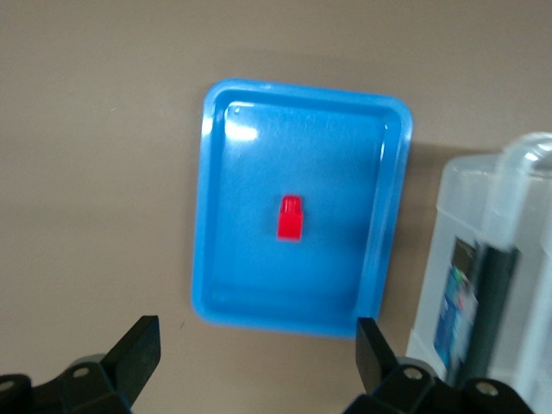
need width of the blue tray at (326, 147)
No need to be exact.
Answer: 11 inches.
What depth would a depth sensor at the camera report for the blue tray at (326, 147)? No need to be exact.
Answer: 18 inches.
